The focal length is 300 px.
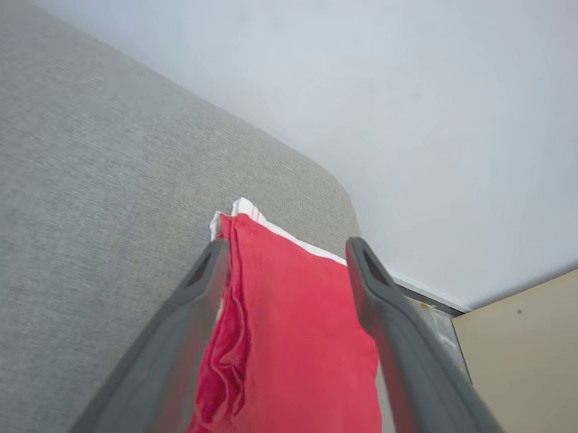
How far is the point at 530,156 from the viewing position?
511mm

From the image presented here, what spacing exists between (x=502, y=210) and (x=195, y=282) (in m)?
0.705

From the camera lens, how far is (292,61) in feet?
1.432

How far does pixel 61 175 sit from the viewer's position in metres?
0.178

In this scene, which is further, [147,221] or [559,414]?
[559,414]

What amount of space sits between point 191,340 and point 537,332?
954 millimetres

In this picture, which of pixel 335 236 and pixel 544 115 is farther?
pixel 544 115

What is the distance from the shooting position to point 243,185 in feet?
0.880

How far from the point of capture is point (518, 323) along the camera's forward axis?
0.748 m

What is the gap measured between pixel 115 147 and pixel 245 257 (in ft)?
0.425

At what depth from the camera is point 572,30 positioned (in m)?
0.376

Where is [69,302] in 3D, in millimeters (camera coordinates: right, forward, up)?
(-111, 145, -44)

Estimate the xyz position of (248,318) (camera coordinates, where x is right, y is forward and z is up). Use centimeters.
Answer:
(-1.9, 13.9, -5.0)

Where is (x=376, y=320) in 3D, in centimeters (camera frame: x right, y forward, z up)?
(2.4, 7.8, -2.9)

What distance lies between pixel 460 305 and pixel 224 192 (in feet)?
3.002

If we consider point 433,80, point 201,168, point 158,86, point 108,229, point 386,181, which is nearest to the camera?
point 108,229

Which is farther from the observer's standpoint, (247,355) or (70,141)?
(70,141)

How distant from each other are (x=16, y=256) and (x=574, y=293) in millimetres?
998

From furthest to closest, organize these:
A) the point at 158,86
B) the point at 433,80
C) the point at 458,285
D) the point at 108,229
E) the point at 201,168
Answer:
the point at 458,285, the point at 433,80, the point at 158,86, the point at 201,168, the point at 108,229

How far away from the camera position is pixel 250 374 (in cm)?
12.7

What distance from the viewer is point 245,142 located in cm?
31.6

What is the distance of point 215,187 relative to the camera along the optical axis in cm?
24.7

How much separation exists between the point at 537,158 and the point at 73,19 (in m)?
0.764
